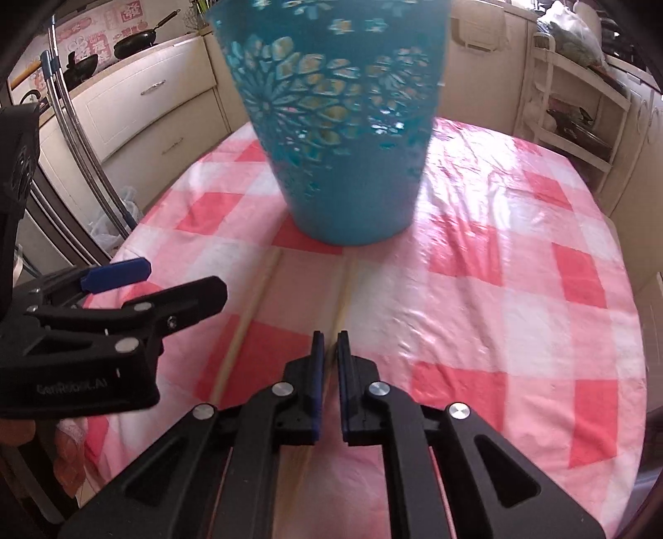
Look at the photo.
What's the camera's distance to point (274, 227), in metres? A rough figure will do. 0.19 metres.
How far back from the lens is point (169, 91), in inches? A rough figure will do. 30 inches.
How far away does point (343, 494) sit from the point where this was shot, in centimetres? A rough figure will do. 8 centimetres.
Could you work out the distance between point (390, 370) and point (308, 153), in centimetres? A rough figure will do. 11 centimetres.
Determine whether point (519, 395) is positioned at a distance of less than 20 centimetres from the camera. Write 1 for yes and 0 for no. 1
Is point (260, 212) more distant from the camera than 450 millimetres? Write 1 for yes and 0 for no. 0
